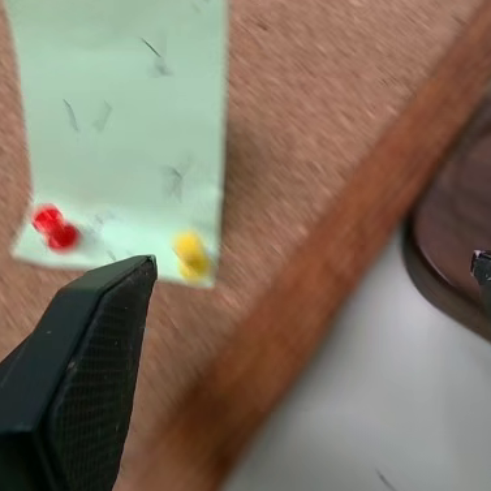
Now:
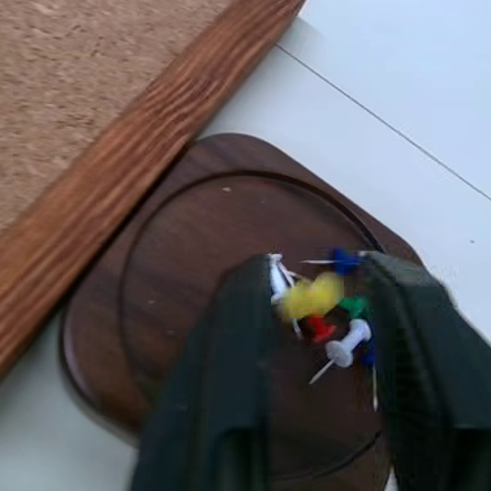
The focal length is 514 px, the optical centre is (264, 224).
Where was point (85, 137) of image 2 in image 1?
[405, 91]
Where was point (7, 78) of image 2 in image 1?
[341, 54]
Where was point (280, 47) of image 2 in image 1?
out of view
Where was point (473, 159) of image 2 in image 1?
out of view
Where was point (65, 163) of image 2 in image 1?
[395, 110]
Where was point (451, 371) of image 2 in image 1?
on the gripper
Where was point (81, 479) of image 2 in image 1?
[438, 353]
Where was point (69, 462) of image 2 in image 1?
[427, 339]
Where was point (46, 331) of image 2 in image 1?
[393, 241]
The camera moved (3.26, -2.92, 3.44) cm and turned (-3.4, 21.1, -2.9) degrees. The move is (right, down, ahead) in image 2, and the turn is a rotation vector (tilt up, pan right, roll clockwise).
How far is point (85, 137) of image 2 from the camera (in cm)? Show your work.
Match in image 1: (405, 91)
Lens distortion: small
Corrected for the turn = (405, 91) rotated by (3.4, -21.1, 2.9) degrees = (220, 65)
Disparity in x = 220 - 85 = 135 px
Pixels from centre = 220 - 264 = -44 px
Depth = (focal length × move right - pixels from centre × move ahead) / disparity = (514 × 3.26 - (-44) × 3.44) / 135 = (1675.64 - (-151.36)) / 135 = 1827 / 135 = 13.5 cm
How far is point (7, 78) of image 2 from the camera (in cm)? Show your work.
Match in image 1: (341, 54)
Lens distortion: small
Corrected for the turn = (341, 54) rotated by (3.4, -21.1, 2.9) degrees = (159, 17)
Disparity in x = 159 - 7 = 152 px
Pixels from centre = 159 - 264 = -105 px
Depth = (focal length × move right - pixels from centre × move ahead) / disparity = (514 × 3.26 - (-105) × 3.44) / 152 = (1675.64 - (-361.2)) / 152 = 2036.84 / 152 = 13.4 cm
